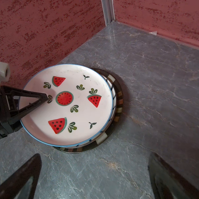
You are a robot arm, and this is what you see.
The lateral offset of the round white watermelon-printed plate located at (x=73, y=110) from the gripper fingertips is 4.3 centimetres to the left.
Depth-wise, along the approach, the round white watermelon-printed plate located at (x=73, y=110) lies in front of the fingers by 16.4 centimetres.
